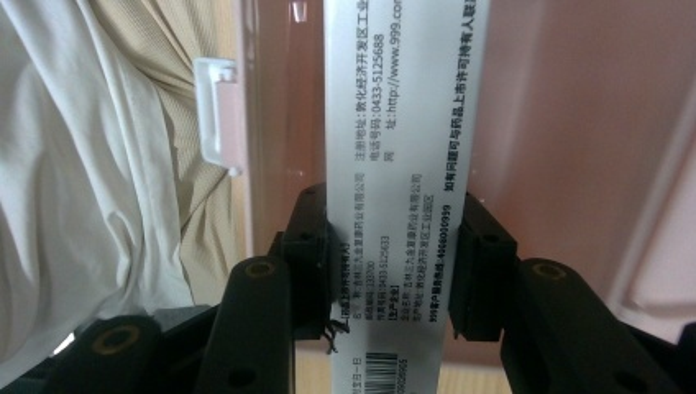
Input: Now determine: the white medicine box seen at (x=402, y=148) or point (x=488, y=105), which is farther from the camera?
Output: point (x=488, y=105)
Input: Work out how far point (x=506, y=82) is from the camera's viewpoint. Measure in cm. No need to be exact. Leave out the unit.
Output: 23
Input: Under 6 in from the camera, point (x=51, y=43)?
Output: nope
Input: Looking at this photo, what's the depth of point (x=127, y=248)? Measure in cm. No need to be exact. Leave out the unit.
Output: 31
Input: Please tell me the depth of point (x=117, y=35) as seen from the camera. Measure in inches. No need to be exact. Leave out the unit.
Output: 10
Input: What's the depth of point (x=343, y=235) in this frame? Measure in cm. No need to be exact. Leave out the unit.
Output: 8
